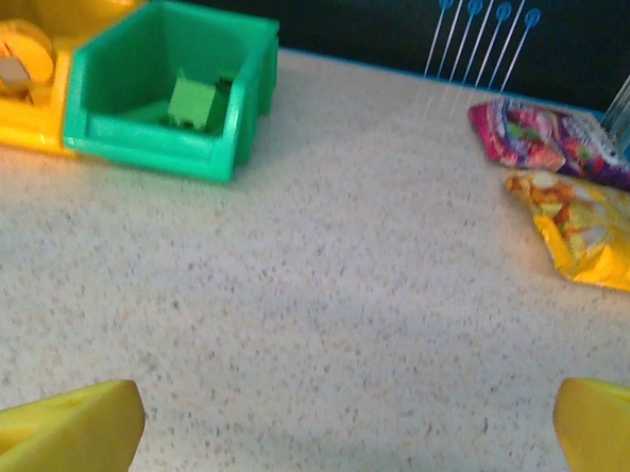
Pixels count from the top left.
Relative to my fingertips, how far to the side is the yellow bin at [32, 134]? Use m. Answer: Left by 0.22 m.
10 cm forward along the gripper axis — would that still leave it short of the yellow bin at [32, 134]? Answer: Yes.
